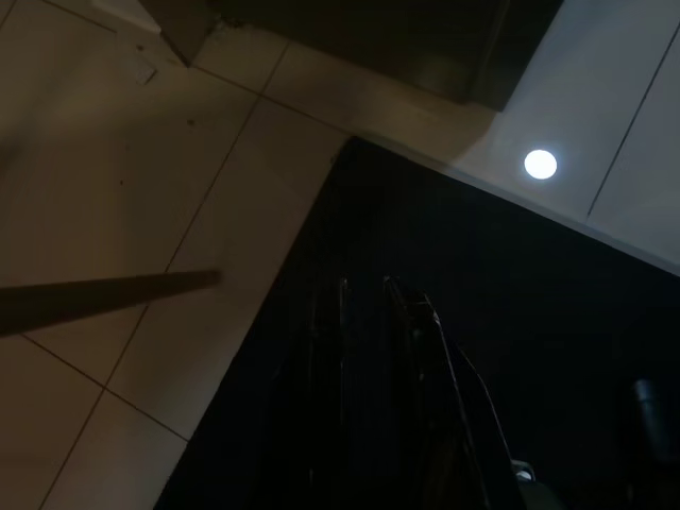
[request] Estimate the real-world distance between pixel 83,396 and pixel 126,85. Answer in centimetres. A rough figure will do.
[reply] 64 cm
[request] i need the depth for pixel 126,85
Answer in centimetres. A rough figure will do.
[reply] 89 cm
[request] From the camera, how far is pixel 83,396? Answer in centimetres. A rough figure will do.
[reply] 81 cm
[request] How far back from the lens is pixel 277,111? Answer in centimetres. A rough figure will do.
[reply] 84 cm
